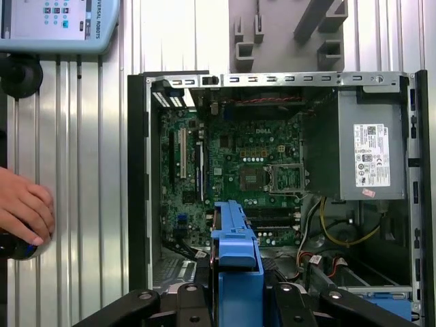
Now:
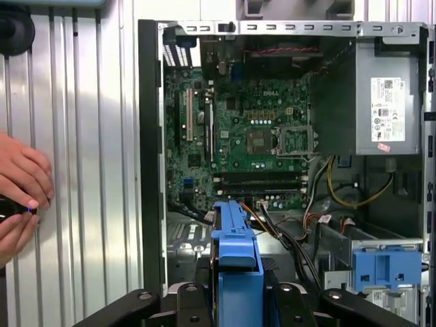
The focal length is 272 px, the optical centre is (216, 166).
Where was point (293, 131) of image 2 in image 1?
[286, 168]
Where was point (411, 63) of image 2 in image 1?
[393, 110]
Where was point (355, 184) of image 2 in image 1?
[350, 221]
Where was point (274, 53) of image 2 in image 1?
[257, 102]
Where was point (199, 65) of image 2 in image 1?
[193, 105]
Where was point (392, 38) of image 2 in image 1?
[373, 87]
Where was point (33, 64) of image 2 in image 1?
[40, 105]
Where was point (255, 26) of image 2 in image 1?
[237, 78]
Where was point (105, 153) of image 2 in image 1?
[104, 189]
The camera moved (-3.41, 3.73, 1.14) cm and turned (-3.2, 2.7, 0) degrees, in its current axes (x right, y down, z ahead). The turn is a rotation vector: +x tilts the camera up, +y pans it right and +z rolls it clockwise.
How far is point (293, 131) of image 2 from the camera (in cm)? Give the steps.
Match in image 1: (286, 168)
Lens distortion: small
Corrected for the turn = (286, 168) rotated by (3.2, -2.7, 0) degrees = (273, 153)
Parallax in y = 153 - 131 = 22 px
Pixels from centre = 153 - 166 = -13 px
Depth = (focal length * move down - pixels from centre * move ahead) / parallax = (272 * 3.73 - (-13) * 1.14) / 22 = (1014.56 - (-14.82)) / 22 = 1029.38 / 22 = 46.8 cm
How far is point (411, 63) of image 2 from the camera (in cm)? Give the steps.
Match in image 1: (393, 110)
Lens distortion: small
Corrected for the turn = (393, 110) rotated by (3.2, -2.7, 0) degrees = (377, 96)
Parallax in x = 377 - 411 = -34 px
Pixels from centre = 377 - 216 = 161 px
Depth = (focal length * move right - pixels from centre * move ahead) / parallax = (272 * (-3.41) - 161 * 1.14) / (-34) = (-927.52 - 183.54) / (-34) = -1111.06 / (-34) = 32.7 cm
